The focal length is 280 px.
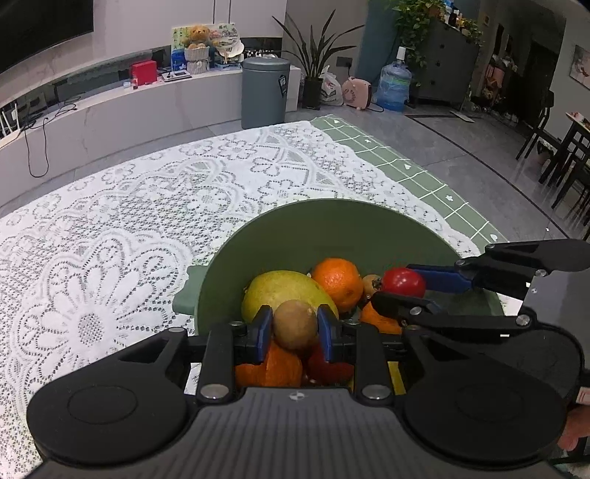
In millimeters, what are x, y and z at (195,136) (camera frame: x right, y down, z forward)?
(-539, -586, 1324)

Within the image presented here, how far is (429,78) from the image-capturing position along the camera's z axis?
205.0cm

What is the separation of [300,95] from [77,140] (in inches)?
56.38

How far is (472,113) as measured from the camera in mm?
2789

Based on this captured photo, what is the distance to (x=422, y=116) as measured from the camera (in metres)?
2.08

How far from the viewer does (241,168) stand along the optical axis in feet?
1.28

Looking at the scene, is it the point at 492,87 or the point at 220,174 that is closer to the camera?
the point at 220,174

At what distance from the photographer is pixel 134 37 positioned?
3.191 feet

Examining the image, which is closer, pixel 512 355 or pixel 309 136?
pixel 512 355

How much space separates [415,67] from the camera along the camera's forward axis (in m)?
1.92

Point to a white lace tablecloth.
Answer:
(148, 206)

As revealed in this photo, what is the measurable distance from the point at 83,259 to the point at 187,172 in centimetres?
19.5

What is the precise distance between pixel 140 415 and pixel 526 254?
7.82 inches

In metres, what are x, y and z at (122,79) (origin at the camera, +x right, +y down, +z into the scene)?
(-1.009, -0.968, 1.136)

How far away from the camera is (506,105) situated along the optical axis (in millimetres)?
3225

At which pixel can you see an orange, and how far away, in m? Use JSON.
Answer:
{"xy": [338, 283], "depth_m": 0.213}

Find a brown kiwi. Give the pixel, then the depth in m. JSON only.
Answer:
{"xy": [295, 324], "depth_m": 0.145}

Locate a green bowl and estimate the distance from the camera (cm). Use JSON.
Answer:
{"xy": [332, 228], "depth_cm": 22.8}

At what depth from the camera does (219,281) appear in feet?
0.55

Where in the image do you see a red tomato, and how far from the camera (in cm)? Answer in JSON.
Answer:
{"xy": [403, 282], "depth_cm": 17.5}

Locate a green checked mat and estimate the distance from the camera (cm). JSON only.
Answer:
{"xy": [424, 172], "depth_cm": 44.8}

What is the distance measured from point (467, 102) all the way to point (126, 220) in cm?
382.9

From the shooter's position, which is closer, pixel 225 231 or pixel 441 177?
pixel 225 231
